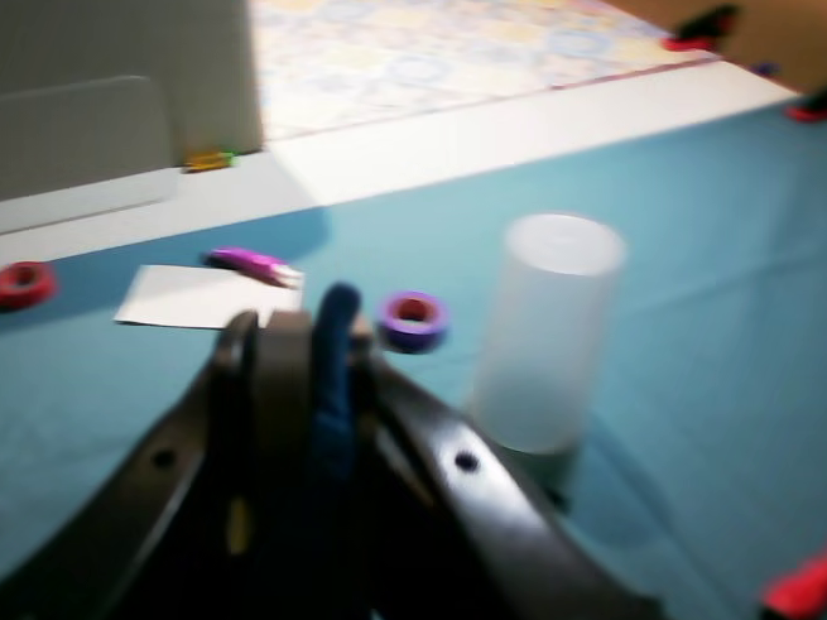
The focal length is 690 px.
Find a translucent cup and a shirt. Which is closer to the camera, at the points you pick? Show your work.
Translucent cup: at (546, 332), depth ≈ 39.0 cm
Shirt: at (330, 427), depth ≈ 9.5 cm
Depths: 9.5 < 39.0
Closer to the camera: shirt
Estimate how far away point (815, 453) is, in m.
0.43
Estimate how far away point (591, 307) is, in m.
0.38
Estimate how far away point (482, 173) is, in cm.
68.8
